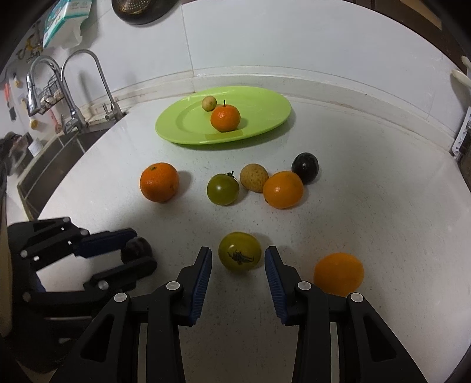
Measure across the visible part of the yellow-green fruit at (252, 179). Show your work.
True size ≈ 2.4 cm
Edges: (248, 189), (259, 164)
Size in pixels = √((259 - 248)² + (189 - 164)²) = 27 px
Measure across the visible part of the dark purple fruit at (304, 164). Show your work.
True size ≈ 2.7 cm
Edges: (296, 156), (315, 177)
Size in pixels = √((315 - 296)² + (177 - 156)²) = 28 px
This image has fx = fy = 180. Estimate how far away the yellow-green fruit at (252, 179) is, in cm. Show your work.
Distance from the camera = focal length × true size / size in pixels = 180 × 2.4 / 27 = 16.0 cm
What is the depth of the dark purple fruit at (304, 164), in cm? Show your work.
Distance from the camera = focal length × true size / size in pixels = 180 × 2.7 / 28 = 17.4 cm
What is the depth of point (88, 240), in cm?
10.1
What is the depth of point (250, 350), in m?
0.091
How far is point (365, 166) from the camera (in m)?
0.184
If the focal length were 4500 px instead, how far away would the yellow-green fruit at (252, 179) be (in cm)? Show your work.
Distance from the camera = focal length × true size / size in pixels = 4500 × 2.4 / 27 = 400.0 cm
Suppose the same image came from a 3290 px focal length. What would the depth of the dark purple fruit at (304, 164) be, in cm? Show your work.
Distance from the camera = focal length × true size / size in pixels = 3290 × 2.7 / 28 = 317.2 cm
